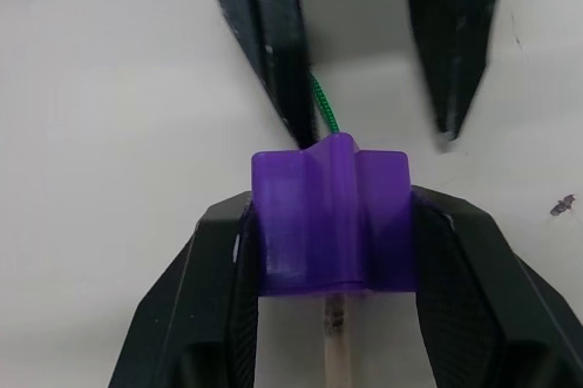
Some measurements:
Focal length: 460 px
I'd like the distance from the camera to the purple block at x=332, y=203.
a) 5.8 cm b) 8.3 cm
b
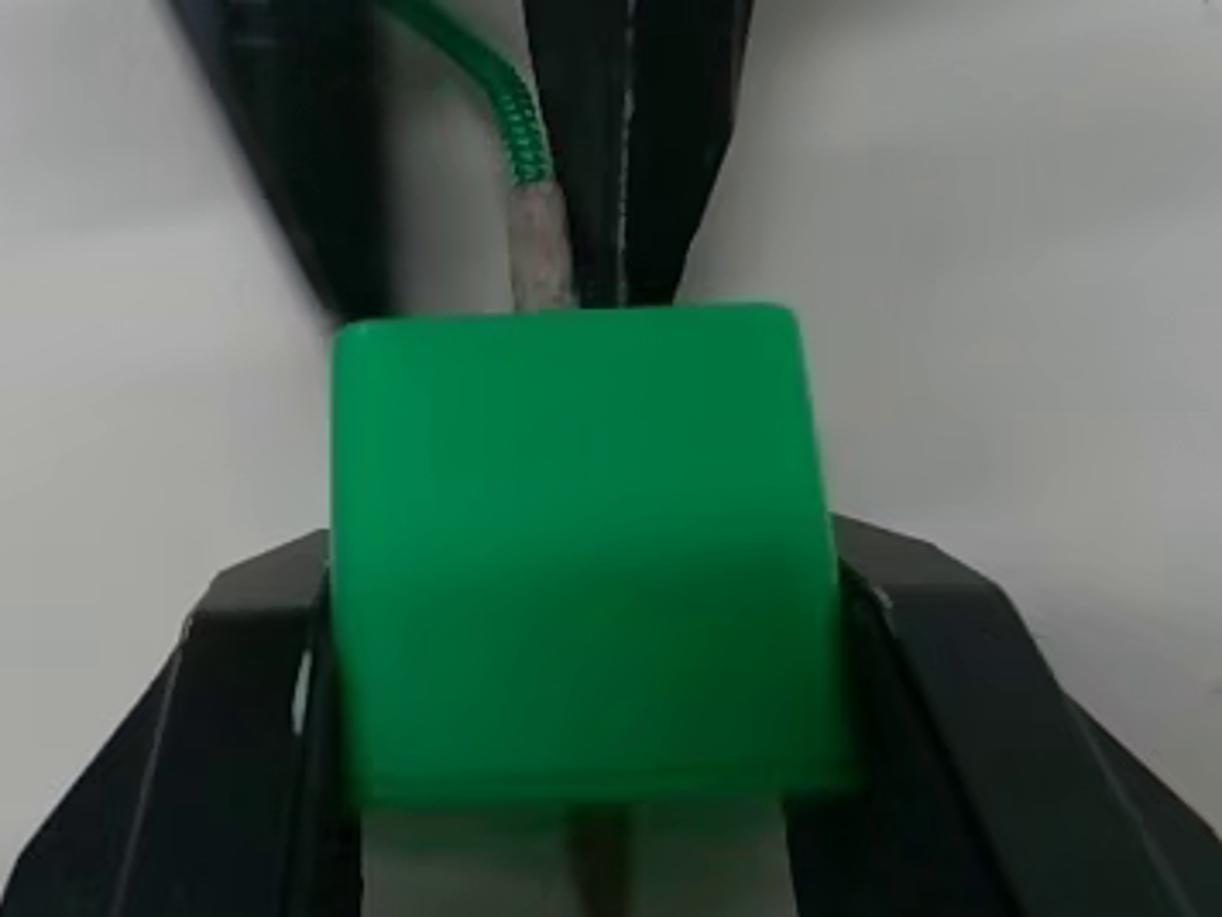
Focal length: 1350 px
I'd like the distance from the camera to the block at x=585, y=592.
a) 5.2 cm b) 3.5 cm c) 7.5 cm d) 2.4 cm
c
